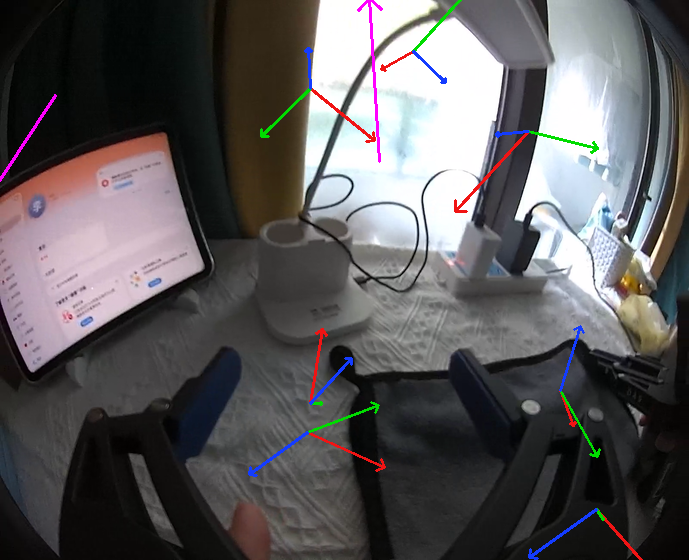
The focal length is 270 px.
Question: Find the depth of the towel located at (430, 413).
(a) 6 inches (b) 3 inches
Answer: (a) 6 inches

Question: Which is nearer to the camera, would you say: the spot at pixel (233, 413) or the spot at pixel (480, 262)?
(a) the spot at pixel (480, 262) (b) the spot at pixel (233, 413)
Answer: (b) the spot at pixel (233, 413)

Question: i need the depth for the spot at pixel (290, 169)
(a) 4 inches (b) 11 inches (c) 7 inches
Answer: (b) 11 inches

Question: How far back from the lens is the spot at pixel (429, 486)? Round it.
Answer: 5 inches

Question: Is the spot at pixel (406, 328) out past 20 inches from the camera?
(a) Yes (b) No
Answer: (b) No

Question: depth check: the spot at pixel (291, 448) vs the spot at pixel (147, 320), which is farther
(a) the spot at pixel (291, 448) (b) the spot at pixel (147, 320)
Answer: (b) the spot at pixel (147, 320)

